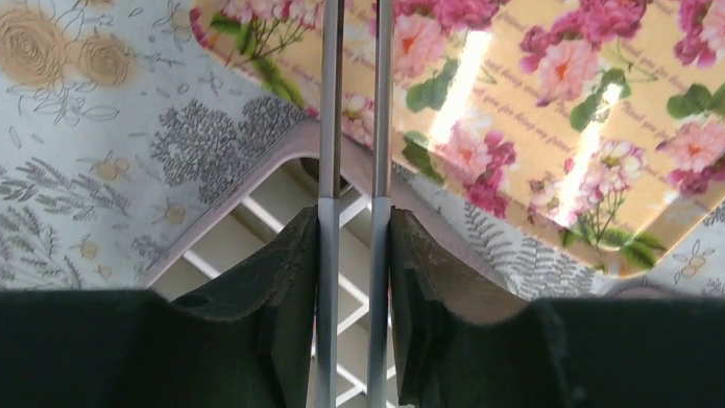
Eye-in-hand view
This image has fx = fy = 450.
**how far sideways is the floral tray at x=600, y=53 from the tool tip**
Right: 12.3 centimeters.

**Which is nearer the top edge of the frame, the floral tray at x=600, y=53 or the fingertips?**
The floral tray at x=600, y=53.

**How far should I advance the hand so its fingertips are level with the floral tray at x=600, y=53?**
About 10.9 centimeters.

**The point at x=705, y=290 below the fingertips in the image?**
Yes.

